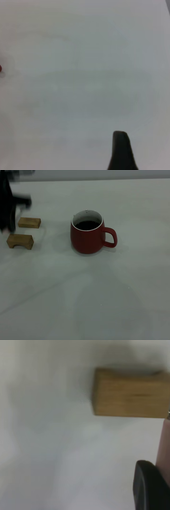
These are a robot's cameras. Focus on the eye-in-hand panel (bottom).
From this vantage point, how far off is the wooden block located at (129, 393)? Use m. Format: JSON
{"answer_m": 0.152}
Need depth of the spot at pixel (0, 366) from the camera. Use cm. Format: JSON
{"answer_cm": 16.9}
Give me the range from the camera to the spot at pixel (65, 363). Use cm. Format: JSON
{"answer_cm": 17.2}
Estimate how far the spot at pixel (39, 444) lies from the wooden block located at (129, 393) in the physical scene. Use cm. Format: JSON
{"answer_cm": 10.3}
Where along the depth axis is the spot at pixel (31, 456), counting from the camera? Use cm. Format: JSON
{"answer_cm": 21.6}
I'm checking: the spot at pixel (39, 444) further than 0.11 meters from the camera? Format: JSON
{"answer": true}
